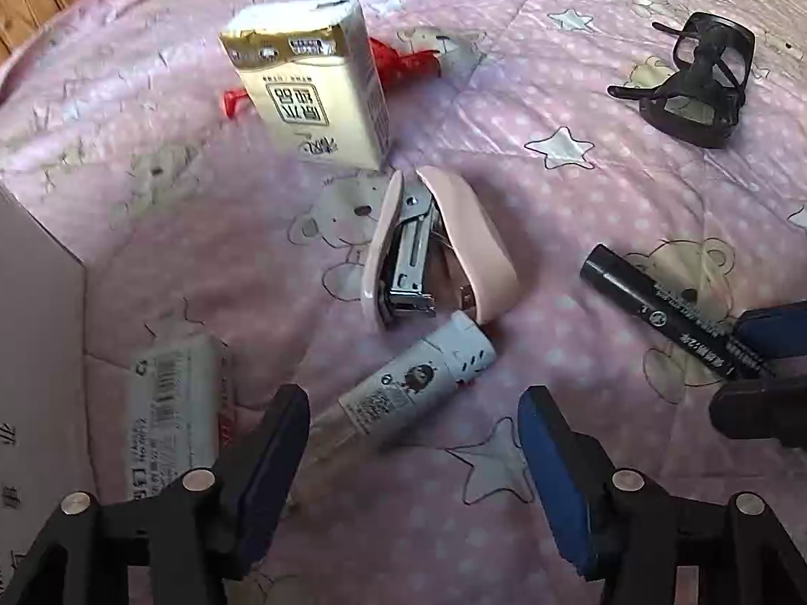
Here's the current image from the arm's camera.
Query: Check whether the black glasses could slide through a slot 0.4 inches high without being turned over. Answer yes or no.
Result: no
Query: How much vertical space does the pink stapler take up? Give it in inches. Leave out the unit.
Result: 0.9
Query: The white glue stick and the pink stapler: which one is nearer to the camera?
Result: white glue stick
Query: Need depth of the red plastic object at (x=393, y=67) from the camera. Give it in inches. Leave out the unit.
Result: 8.2
